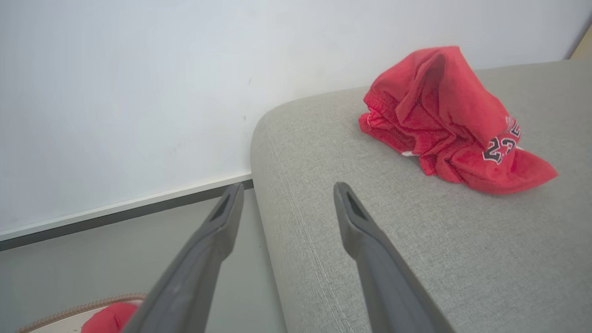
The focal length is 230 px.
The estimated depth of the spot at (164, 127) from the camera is 20.6in.
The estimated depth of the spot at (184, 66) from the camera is 18.1in.
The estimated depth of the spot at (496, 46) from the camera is 25.6in.
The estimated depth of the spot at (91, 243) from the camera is 23.0in.
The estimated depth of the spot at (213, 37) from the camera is 17.5in.
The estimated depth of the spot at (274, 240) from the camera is 11.7in.
